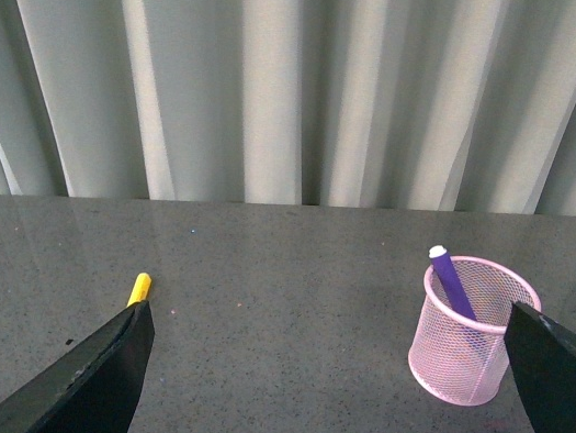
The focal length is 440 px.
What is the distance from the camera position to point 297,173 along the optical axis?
0.648m

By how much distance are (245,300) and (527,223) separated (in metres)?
0.447

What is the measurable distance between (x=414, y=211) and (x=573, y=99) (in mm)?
250

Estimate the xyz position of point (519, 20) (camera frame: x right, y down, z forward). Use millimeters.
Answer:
(299, -253, 568)

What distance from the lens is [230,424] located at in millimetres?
348

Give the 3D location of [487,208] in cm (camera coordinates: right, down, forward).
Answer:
(31.7, -1.3, 69.4)

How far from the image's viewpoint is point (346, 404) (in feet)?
1.207

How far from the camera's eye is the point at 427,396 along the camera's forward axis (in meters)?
0.378

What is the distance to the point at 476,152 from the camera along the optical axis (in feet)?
2.152

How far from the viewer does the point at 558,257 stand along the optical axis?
22.73 inches

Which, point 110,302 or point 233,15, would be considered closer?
point 110,302

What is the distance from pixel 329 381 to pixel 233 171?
0.388m

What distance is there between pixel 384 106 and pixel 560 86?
0.223 metres

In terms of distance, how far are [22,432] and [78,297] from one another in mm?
457

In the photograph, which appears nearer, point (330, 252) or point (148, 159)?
point (330, 252)

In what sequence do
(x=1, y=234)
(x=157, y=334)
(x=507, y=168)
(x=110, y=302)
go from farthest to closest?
(x=507, y=168) > (x=1, y=234) > (x=110, y=302) > (x=157, y=334)

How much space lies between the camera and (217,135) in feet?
2.117

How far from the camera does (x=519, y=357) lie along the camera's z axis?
0.094m

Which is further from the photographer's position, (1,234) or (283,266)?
(1,234)

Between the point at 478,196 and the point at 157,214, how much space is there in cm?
49.8

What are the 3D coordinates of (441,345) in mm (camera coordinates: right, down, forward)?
(124, 104, 351)

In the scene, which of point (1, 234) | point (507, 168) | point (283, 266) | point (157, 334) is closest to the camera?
point (157, 334)

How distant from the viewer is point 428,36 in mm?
576
